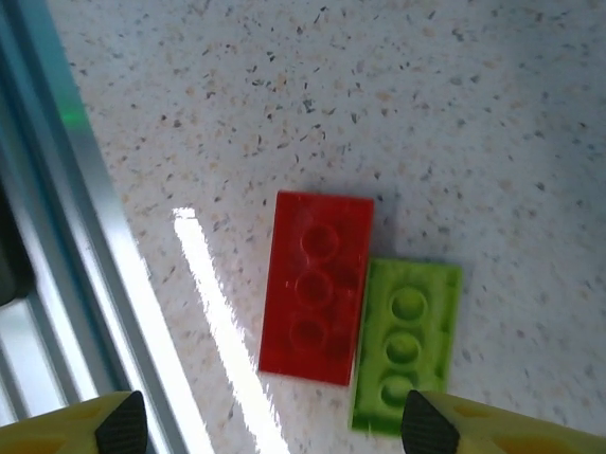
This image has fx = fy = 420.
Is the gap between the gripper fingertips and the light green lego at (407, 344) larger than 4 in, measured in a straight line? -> nope
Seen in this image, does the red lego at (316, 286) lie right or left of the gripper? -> right
